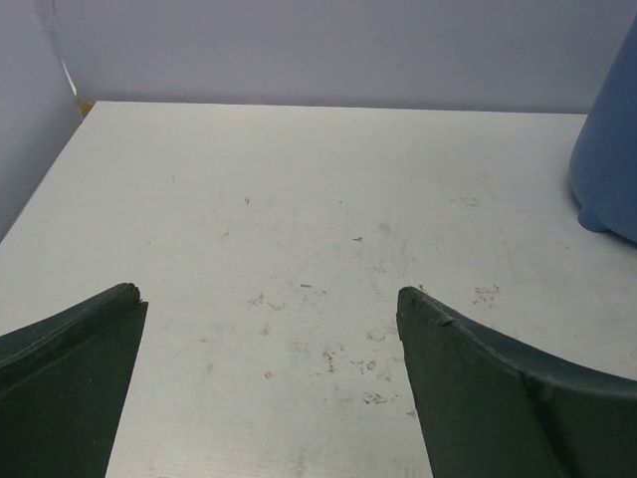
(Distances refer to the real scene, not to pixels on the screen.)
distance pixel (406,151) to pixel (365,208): 13.3 cm
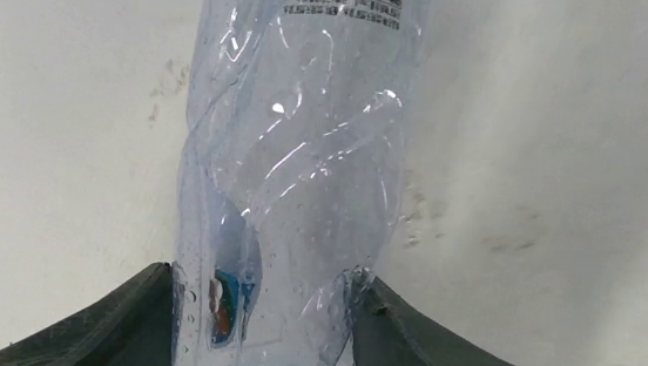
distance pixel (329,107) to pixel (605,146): 15.0 cm
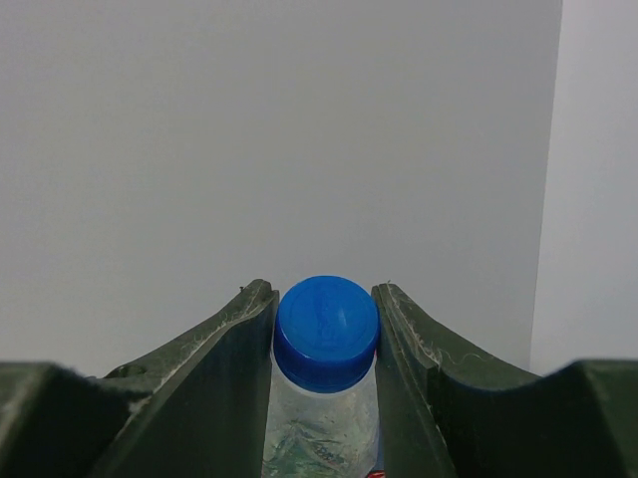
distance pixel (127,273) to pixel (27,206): 8.7 cm
